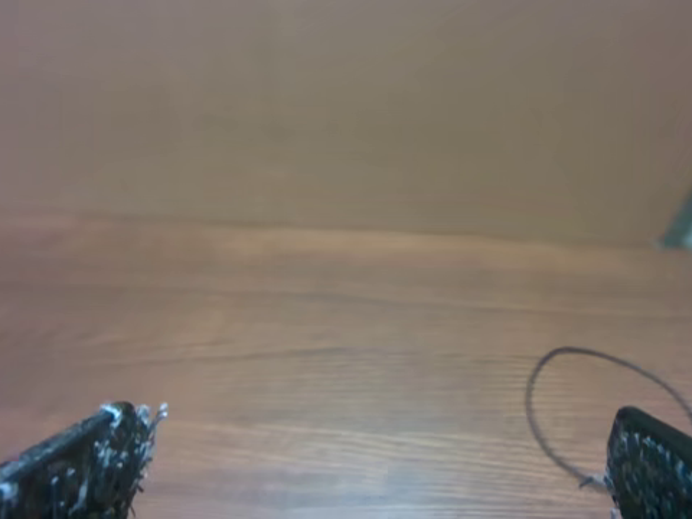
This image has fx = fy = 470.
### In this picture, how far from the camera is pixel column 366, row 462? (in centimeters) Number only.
52.5

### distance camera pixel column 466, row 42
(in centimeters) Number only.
60.5

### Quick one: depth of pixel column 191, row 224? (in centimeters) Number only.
84.8

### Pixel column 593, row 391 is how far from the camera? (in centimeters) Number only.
57.9

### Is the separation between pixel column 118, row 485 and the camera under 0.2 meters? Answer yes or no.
yes

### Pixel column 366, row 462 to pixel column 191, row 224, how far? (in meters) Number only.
0.525

